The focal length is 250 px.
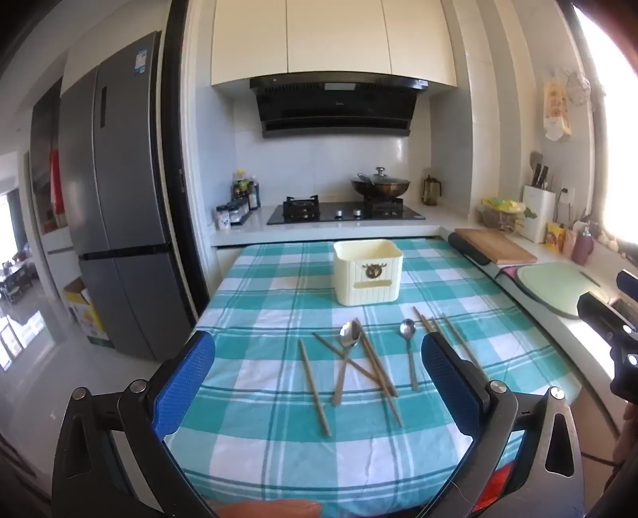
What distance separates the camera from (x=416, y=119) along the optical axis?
1295 mm

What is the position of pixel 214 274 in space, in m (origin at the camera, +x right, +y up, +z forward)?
(-0.458, -0.049, 1.040)

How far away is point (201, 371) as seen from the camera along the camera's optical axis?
92mm

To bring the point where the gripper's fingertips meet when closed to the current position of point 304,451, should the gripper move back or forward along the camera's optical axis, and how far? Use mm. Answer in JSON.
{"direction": "forward", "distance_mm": 137}

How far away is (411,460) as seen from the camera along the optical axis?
9.25 inches

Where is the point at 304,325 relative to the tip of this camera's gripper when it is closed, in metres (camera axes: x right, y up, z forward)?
(-0.027, -0.103, 0.409)

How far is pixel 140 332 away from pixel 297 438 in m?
1.35

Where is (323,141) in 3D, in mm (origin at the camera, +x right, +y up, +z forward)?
(39, 743, 1366)

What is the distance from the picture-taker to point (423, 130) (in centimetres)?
132.7

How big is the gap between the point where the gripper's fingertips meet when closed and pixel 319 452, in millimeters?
262

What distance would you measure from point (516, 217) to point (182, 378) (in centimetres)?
125.6

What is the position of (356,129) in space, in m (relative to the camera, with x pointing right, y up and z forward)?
(0.229, 0.772, 1.250)

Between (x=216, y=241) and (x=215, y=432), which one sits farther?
(x=216, y=241)

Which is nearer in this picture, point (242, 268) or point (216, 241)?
point (242, 268)

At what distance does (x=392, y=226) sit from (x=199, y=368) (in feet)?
3.29

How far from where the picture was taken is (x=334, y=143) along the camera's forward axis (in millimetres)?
1372

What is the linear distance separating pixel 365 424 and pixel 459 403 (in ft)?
0.98

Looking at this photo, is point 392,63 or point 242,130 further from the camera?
point 242,130

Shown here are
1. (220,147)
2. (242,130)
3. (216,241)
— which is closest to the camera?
(216,241)

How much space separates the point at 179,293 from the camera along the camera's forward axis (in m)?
1.03

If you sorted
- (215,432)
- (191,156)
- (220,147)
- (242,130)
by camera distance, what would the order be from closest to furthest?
(215,432) → (191,156) → (220,147) → (242,130)

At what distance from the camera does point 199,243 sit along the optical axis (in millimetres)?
940

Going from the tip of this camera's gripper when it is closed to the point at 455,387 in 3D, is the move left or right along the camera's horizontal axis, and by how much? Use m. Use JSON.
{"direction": "right", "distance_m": 0.054}

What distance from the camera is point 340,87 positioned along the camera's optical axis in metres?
1.02

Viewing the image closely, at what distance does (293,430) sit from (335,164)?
4.662 ft

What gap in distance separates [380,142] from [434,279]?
105.3cm

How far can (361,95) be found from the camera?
1.08 metres
